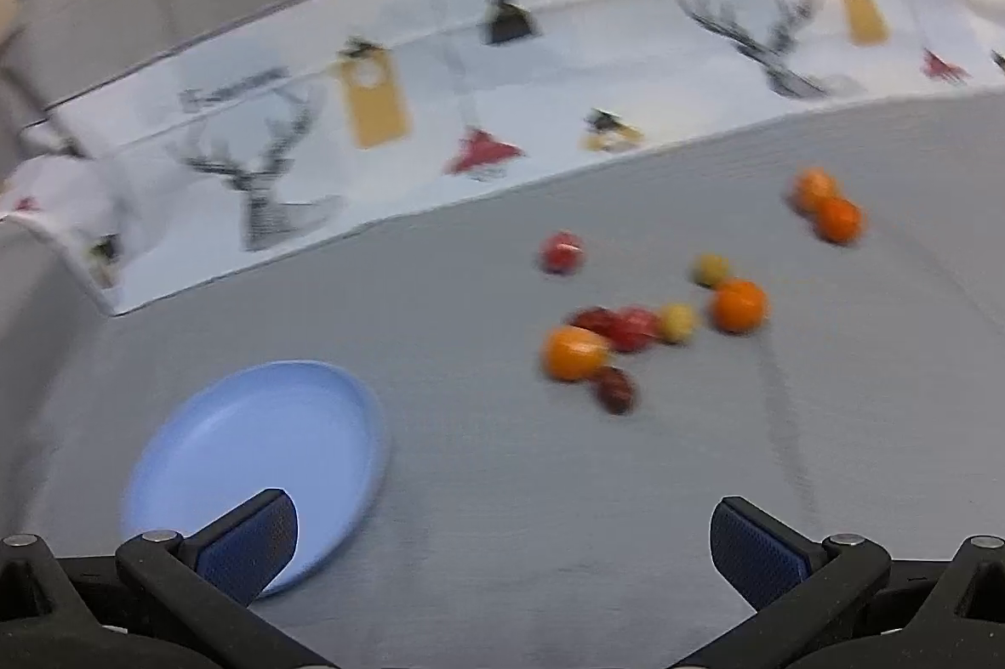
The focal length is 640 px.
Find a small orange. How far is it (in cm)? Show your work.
Location: (574, 352)
Edges: (544, 345), (603, 365)
Apparent span = √((603 − 544)² + (365 − 345)²) = 62 px
Physical span ≈ 4.1 cm
Depth = focal length × physical span ÷ apparent span = 640 × 4.1 ÷ 62 = 42.3 cm
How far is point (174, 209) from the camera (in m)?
0.669
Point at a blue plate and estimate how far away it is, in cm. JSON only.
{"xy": [299, 429], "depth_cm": 43.2}
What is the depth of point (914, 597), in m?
0.074
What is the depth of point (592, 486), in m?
0.359
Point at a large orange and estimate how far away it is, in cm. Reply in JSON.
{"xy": [839, 222], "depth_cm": 45.1}
